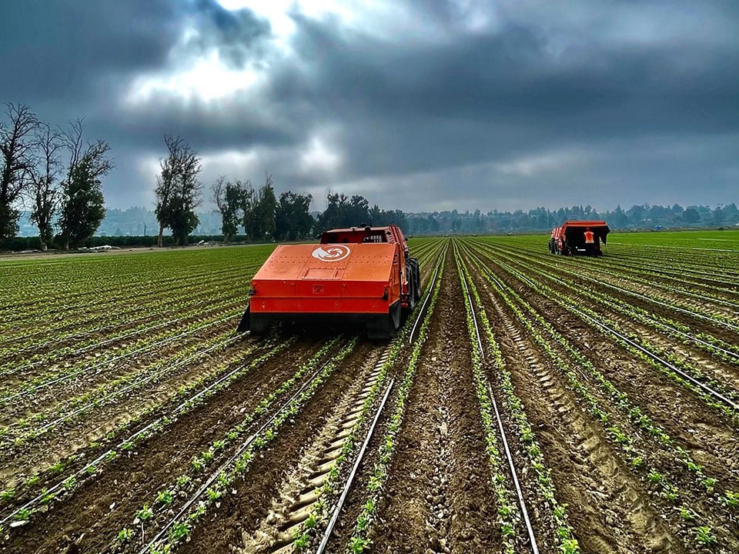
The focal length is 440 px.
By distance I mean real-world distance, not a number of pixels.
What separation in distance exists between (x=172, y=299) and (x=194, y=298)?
2.17 feet

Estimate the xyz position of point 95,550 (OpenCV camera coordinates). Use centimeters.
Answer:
(-181, 181, 290)

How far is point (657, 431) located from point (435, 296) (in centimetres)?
980

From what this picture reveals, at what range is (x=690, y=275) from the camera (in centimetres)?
1744

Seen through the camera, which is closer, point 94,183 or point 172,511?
point 172,511

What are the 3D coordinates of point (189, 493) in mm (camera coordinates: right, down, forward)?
(-1440, 1735, 3537)

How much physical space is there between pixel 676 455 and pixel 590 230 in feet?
89.1

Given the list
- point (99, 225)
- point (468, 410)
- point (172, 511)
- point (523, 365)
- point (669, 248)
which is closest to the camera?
point (172, 511)

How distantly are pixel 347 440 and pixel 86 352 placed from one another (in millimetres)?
5753

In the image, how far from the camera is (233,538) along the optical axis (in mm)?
3049

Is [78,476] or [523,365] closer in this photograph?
[78,476]

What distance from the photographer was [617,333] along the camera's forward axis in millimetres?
8790

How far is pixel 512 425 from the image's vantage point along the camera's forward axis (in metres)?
4.77

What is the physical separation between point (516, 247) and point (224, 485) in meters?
47.9

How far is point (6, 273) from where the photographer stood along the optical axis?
71.4 ft

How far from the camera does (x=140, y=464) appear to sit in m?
3.99

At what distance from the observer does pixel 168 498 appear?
11.2ft

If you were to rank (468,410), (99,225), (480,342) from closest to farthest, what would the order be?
(468,410) < (480,342) < (99,225)

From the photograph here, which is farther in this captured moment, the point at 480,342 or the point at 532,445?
the point at 480,342

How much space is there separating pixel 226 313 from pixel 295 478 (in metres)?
8.31

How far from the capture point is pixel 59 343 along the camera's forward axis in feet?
27.0

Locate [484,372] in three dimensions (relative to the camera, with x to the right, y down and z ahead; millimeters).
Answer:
(1696, 1407, 6602)

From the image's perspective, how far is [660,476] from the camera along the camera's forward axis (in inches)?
147
